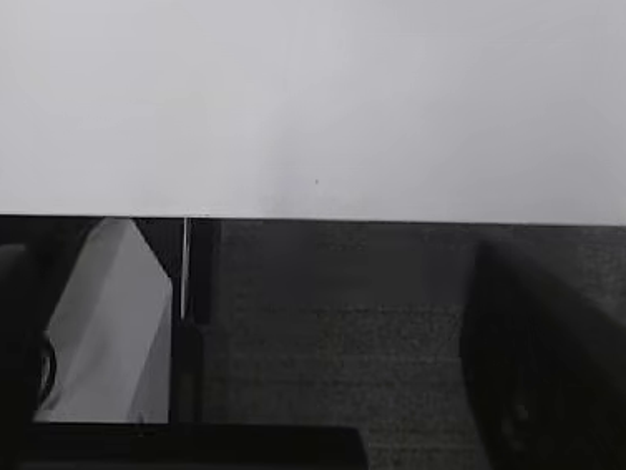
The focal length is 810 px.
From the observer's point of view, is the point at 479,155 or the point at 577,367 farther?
the point at 479,155

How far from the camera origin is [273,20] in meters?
0.25

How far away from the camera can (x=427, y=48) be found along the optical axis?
0.25m

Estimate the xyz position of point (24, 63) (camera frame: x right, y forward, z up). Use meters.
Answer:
(-0.092, 0.251, 0.054)

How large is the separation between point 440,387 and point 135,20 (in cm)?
104.8

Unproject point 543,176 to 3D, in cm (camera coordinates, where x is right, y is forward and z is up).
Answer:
(7.3, 26.4, 1.9)

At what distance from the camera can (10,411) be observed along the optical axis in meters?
0.11

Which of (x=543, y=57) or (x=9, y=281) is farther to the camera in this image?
(x=543, y=57)

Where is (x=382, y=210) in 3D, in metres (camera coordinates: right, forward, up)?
(0.022, 0.264, 0.008)

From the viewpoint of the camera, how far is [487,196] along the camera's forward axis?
10.41 inches

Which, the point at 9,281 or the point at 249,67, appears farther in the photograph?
the point at 249,67

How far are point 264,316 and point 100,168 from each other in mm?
943

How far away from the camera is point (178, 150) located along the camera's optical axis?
0.26 m

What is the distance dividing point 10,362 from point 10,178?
166 millimetres

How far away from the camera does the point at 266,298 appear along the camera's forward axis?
1183 millimetres

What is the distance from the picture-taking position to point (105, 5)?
0.812ft

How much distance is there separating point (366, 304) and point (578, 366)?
1.11m

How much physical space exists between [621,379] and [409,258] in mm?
1096

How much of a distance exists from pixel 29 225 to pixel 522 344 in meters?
0.21

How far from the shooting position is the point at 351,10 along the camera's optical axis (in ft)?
0.82

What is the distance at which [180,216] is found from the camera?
26.6 centimetres
